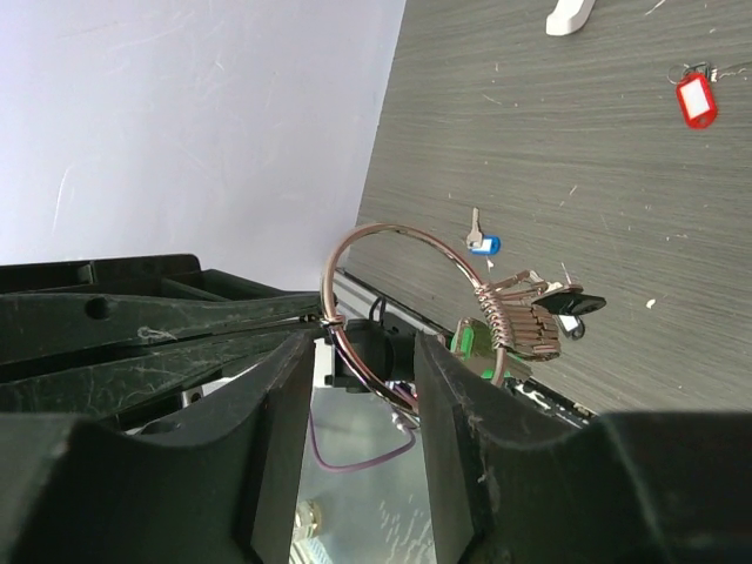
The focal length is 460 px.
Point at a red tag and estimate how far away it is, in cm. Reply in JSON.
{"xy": [693, 91], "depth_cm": 37.7}
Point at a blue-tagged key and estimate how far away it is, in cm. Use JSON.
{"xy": [489, 246], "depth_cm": 54.9}
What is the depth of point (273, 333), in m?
0.167
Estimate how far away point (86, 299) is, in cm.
15.3
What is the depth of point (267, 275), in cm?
82.3
